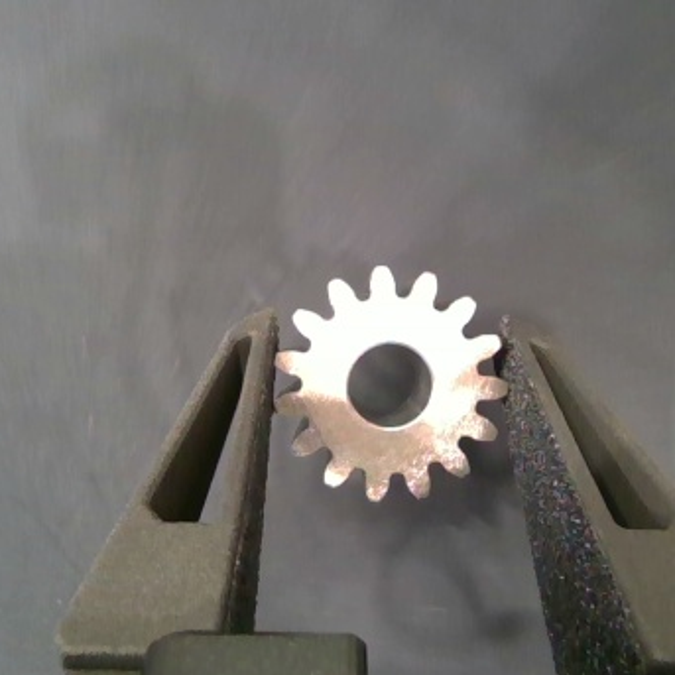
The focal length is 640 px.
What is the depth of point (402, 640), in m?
0.169
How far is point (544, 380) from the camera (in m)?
0.103
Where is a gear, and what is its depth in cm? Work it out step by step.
Position in the image: (386, 449)
Opposite edges: (380, 266), (398, 472)
Size in pixels = √((398 - 380)² + (472 - 266)²) = 207 px
Physical size ≈ 3.9 cm
Distance = focal length · physical size / size in pixels = 640 · 3.9 / 207 = 12.1 cm
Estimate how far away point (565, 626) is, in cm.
8.6
